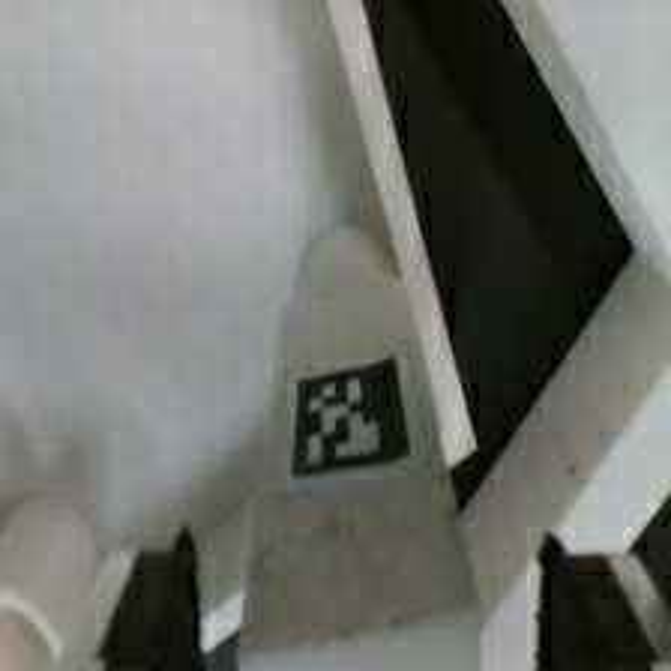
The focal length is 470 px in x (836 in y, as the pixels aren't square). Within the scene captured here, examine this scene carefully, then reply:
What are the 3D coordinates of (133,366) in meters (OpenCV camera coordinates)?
(-0.065, 0.006, 0.149)

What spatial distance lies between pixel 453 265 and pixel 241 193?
0.211 ft

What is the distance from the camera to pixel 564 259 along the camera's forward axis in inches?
5.60

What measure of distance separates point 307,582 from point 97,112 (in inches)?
4.06

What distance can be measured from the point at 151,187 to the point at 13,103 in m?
0.04

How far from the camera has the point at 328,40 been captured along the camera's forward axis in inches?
5.00

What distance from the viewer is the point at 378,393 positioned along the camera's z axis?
0.09 metres

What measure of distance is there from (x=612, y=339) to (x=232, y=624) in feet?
0.40

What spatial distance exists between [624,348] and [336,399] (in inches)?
3.43

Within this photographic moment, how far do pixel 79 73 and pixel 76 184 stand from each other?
0.058ft

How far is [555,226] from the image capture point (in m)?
0.14

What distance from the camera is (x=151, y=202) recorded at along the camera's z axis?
0.14m

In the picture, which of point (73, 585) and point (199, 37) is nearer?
point (199, 37)

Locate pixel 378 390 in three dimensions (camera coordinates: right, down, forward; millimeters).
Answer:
(8, 7, 94)

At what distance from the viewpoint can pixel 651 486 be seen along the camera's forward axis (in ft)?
0.41

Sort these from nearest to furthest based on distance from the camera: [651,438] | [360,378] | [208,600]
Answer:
[360,378] < [651,438] < [208,600]

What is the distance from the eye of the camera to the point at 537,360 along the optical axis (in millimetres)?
149

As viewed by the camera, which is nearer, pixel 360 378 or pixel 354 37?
pixel 360 378

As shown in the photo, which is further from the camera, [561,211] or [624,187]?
[561,211]

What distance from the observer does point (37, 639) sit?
6.06 inches

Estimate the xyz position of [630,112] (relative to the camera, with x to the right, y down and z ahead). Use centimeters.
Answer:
(6.5, -2.7, 10.6)

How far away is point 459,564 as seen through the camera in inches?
2.60

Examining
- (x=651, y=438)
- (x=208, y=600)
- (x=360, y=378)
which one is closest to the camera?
(x=360, y=378)
